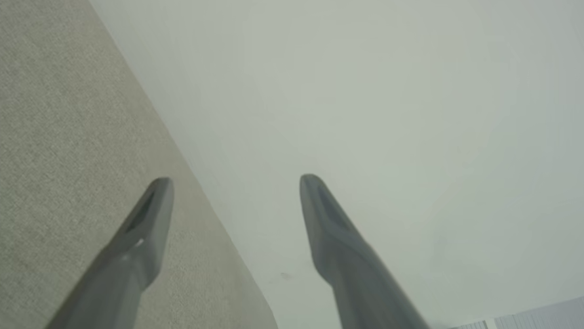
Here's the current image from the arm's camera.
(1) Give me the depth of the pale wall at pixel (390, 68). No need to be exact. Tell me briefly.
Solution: The depth of the pale wall at pixel (390, 68) is 648 mm.
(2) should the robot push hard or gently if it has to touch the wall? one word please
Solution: gently
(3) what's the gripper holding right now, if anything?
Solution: nothing, it's empty
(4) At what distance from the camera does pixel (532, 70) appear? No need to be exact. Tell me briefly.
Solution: Pixel (532, 70) has a depth from the camera of 700 mm.
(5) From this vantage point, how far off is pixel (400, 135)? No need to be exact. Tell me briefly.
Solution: From where the picture was taken, pixel (400, 135) is about 743 mm away.
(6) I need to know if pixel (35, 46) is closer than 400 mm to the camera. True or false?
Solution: true
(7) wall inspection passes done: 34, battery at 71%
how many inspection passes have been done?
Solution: 34 passes
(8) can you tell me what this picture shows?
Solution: two grey gripper fingers are open in front of a plain white surface, with a textured beige-grey surface on the left.
